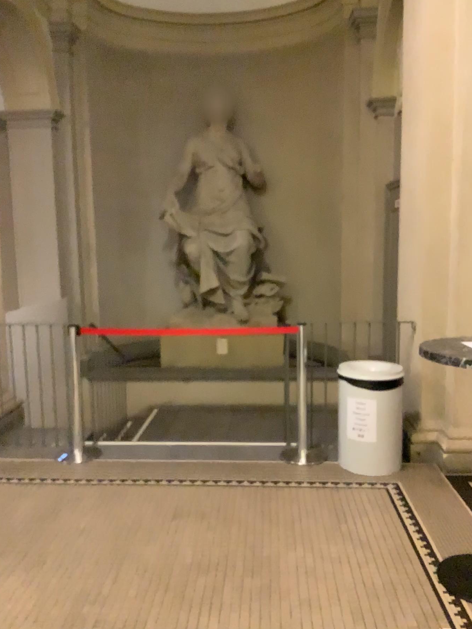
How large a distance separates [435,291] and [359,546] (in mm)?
1941

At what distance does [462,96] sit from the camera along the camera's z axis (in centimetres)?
371

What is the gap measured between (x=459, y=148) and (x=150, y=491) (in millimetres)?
3039

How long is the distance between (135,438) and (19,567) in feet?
5.92

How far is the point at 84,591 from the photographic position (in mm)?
2618

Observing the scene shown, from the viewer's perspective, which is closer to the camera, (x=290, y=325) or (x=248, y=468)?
(x=248, y=468)

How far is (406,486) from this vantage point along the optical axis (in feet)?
12.1

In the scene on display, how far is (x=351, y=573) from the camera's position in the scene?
2739mm

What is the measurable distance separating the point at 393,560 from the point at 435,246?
2.18m

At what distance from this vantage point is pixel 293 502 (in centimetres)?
350

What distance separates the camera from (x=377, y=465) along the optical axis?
3875 millimetres

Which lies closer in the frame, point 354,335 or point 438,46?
point 438,46

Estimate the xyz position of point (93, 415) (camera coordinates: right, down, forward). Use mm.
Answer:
(-1233, 868, 4896)

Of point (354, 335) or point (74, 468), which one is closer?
point (74, 468)

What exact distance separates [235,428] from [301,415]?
32.3 inches

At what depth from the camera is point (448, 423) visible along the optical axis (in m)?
4.03

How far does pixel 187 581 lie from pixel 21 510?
4.25 ft

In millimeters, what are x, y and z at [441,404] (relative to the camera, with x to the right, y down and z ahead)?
(1483, 652, 4105)

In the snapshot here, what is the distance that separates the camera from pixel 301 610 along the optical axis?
247 centimetres

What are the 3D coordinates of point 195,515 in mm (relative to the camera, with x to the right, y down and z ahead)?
(-236, 1180, 3339)

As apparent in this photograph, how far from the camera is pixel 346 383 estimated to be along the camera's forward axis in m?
3.97
